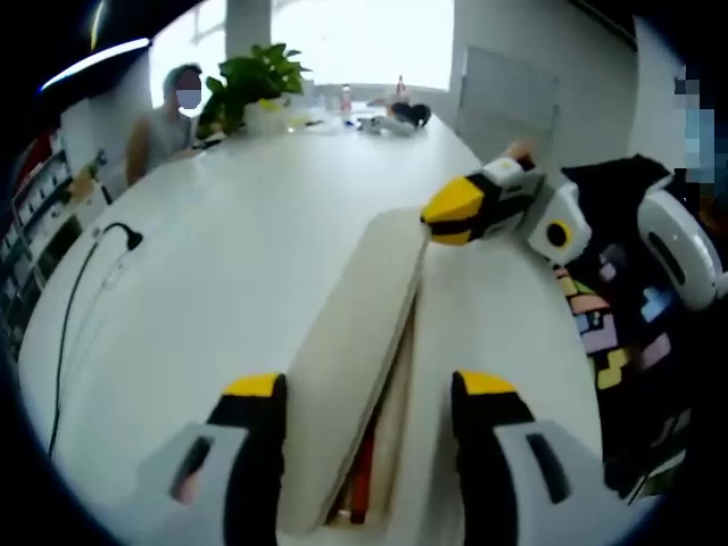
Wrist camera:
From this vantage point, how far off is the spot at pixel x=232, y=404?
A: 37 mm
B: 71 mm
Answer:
B
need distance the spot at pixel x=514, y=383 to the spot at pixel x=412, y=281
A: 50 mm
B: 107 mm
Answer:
B
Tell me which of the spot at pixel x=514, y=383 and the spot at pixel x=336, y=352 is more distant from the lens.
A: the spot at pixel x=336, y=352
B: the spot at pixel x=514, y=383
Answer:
B
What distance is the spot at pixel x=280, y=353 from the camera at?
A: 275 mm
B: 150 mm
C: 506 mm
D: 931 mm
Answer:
B
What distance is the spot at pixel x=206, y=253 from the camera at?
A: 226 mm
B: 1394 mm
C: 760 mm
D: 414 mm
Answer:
A
